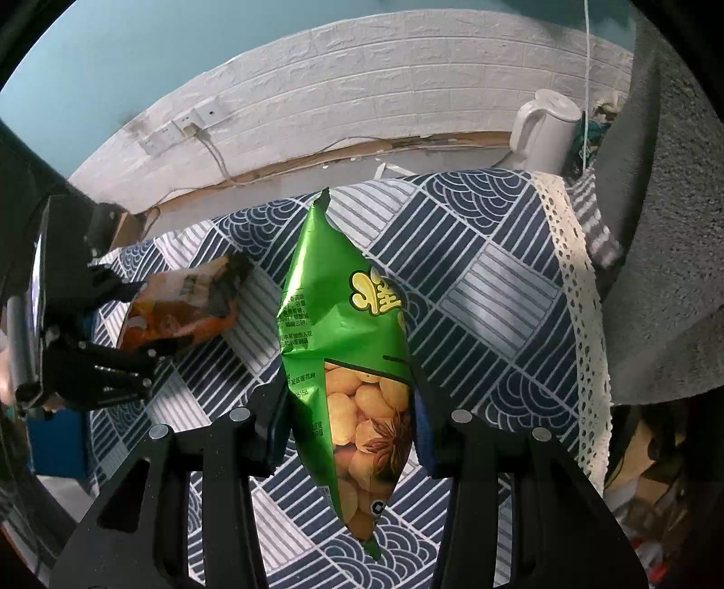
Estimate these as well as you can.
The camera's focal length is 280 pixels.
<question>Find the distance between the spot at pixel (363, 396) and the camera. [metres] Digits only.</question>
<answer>0.089</answer>
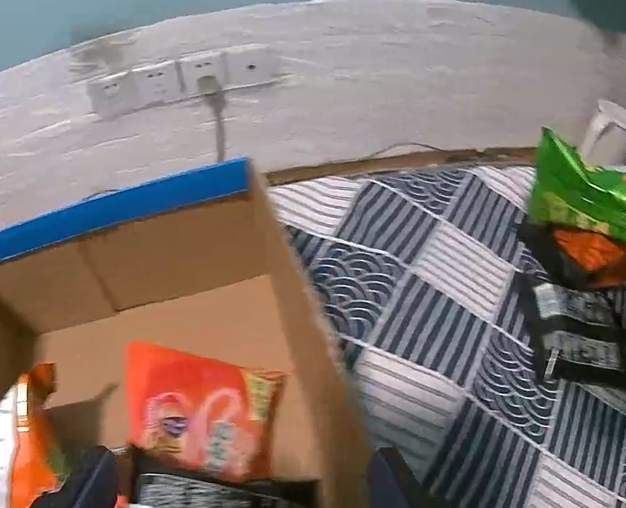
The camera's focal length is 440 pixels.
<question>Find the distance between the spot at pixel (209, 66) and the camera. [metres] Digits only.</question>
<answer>0.745</answer>
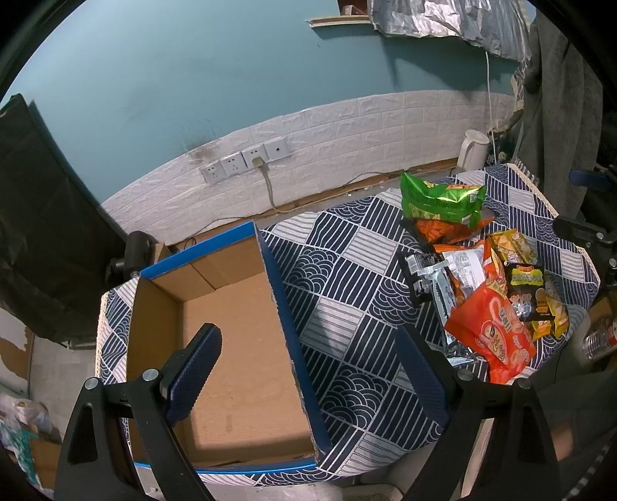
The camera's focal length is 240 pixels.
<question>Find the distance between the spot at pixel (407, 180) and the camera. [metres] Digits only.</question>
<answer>0.310</answer>
